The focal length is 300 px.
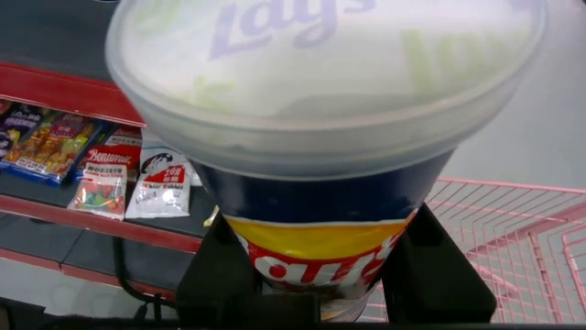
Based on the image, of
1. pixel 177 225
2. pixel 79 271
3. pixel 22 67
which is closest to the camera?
pixel 22 67

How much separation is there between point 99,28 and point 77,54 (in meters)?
0.053

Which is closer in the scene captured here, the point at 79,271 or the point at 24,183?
the point at 24,183

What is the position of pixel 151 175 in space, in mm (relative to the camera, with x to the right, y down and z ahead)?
(-315, 21, 678)

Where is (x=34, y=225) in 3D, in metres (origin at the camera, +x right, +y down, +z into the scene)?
(-0.905, 0.210, 1.058)

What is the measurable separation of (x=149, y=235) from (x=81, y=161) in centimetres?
24.9

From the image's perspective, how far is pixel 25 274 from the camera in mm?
1044

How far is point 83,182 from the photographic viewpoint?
680 millimetres

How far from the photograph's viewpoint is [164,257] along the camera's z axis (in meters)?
1.020

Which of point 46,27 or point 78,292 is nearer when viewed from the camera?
point 46,27

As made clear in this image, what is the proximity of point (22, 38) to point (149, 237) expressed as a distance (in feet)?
1.497

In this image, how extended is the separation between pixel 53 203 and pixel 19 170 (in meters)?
0.119

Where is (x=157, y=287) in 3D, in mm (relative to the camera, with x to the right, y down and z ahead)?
(-441, 399, 988)

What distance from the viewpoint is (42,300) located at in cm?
101.3

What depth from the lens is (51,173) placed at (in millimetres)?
682

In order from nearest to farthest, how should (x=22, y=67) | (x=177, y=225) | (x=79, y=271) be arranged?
(x=22, y=67) < (x=177, y=225) < (x=79, y=271)

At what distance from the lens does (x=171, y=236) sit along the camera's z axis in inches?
26.00

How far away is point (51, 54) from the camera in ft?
1.043

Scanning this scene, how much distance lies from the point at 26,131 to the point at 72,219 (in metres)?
0.285

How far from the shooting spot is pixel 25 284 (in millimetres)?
1028

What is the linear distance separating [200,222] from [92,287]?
667 millimetres

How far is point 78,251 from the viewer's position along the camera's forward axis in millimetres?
1021

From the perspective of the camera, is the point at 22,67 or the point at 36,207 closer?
the point at 22,67
